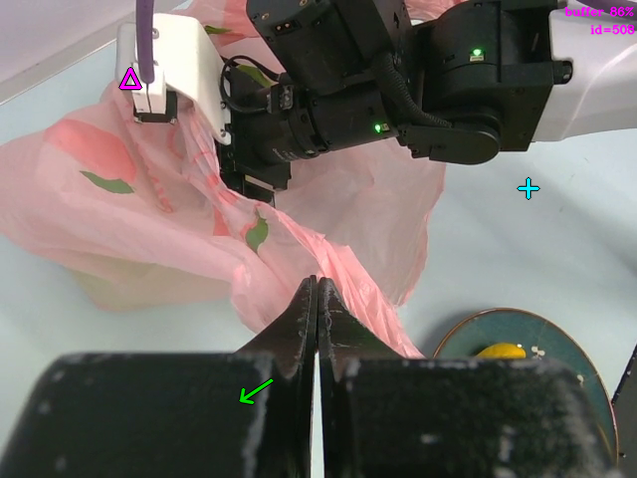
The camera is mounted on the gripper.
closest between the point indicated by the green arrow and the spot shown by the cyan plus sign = The point indicated by the green arrow
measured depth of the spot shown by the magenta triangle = 198 millimetres
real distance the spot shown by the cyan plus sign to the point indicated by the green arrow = 538 millimetres
